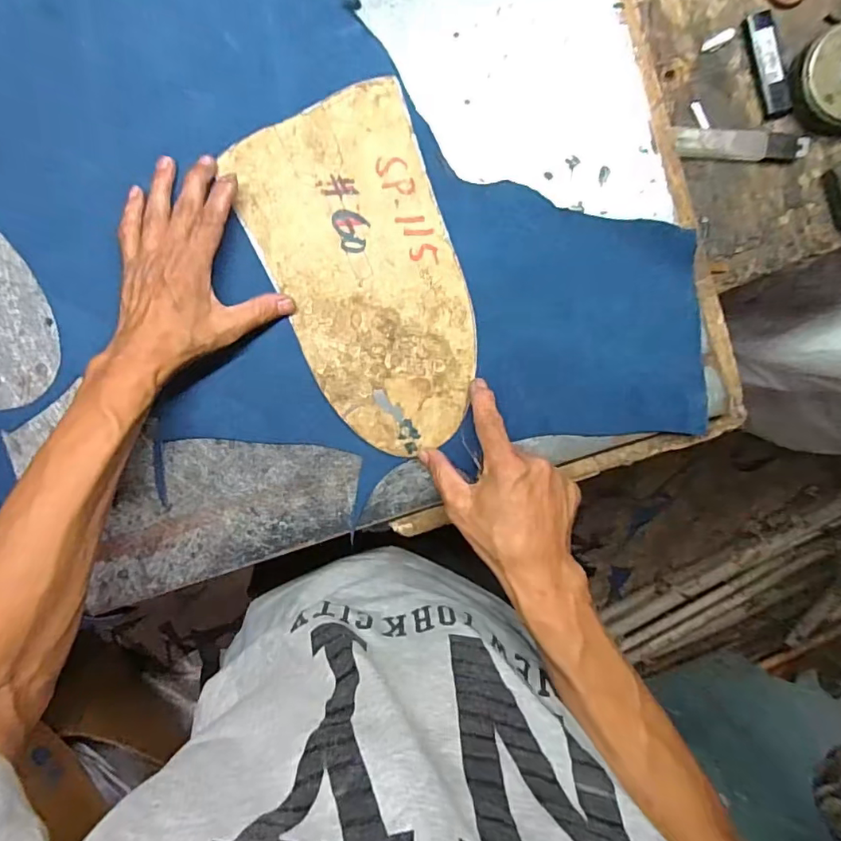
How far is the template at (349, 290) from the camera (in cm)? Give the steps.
Edges: (305, 109), (434, 449)
True span ≈ 29.6 cm
Span in pixels = √((434 - 305)² + (449 - 109)²) = 364 px
Focal length ≈ 530 px
Distance from the camera = focal length · true span / span in pixels = 530 · 29.6 / 364 = 43.1 cm
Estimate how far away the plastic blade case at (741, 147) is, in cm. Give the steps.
Edges: (674, 143), (809, 148)
True span ≈ 11.3 cm
Span in pixels = √((809 - 674)² + (148 - 143)²) = 135 px
Distance from the camera = focal length · true span / span in pixels = 530 · 11.3 / 135 = 44.4 cm
